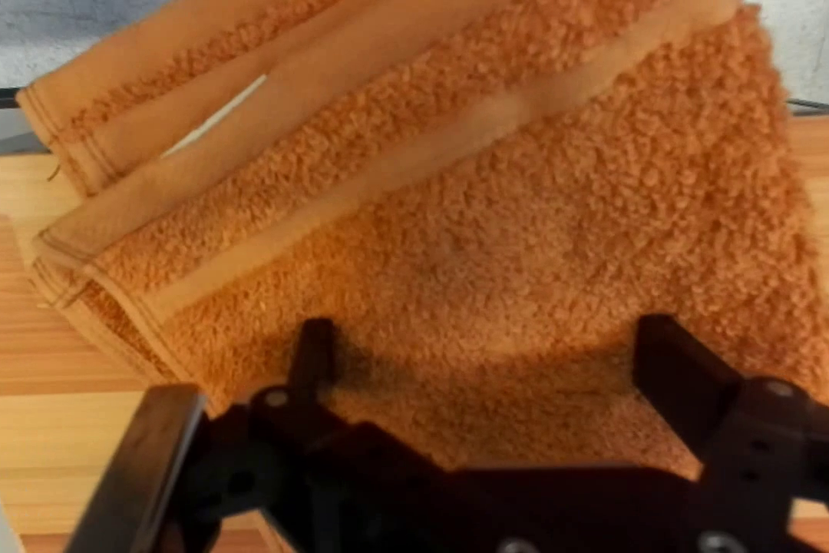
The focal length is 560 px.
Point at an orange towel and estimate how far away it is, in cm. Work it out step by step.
Pixel: (485, 254)
Edges: (36, 236), (813, 236)
Size in the image = 813 - 36 = 777 px
Real size: about 20.5 cm
Distance from the camera = focal length * real size / size in the image = 560 * 20.5 / 777 = 14.8 cm
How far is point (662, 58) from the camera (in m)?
0.137
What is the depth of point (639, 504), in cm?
8.6
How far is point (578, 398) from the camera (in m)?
0.161
